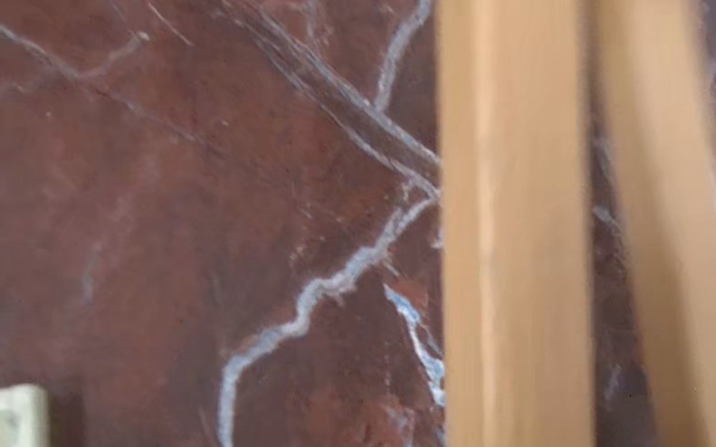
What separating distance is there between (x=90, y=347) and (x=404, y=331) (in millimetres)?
59

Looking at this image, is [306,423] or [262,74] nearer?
[306,423]

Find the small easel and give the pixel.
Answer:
(512, 224)

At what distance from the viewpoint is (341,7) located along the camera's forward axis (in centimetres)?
16.6

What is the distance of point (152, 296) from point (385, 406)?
0.05 m

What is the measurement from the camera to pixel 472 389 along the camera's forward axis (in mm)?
79

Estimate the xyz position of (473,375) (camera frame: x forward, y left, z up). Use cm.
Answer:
(7.9, -1.5, -1.9)

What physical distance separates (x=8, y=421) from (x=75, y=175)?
0.146 ft

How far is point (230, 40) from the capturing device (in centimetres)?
15.6

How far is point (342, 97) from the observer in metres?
0.16

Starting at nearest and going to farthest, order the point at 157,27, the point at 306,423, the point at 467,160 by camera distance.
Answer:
1. the point at 467,160
2. the point at 306,423
3. the point at 157,27

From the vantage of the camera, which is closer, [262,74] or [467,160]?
[467,160]

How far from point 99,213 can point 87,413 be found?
0.04 m

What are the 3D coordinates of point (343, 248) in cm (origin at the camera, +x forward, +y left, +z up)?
(14.3, 0.2, -0.6)

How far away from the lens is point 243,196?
5.63 inches

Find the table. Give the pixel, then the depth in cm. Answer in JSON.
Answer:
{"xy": [6, 129], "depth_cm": 13.9}

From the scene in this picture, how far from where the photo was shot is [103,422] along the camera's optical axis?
12.3 centimetres

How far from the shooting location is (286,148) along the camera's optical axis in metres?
0.15

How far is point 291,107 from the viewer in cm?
15.3
